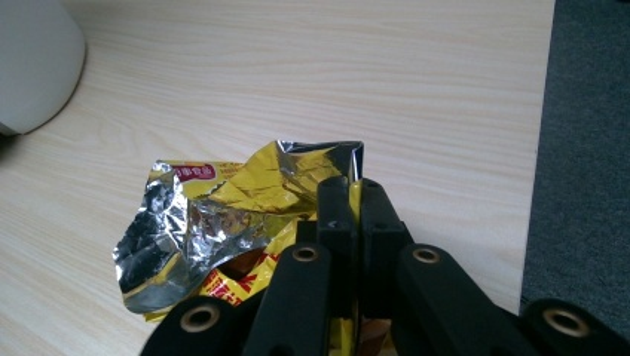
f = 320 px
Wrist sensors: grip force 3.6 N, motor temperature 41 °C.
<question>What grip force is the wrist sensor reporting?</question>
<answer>3.6 N</answer>
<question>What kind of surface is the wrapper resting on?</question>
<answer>It is resting on a pale surface that looks like light wood.</answer>
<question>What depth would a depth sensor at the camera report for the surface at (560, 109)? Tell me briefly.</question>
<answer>Roughly 44.6 in.</answer>
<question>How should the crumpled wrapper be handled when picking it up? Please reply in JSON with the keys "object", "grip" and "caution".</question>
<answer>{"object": "crumpled wrapper", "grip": "pinch a raised fold gently", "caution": "thin material can tear, and anything inside could spill out"}</answer>
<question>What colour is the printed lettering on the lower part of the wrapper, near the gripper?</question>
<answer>Red</answer>
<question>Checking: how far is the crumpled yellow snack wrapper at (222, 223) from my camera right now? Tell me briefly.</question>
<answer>5.0 in, roughly.</answer>
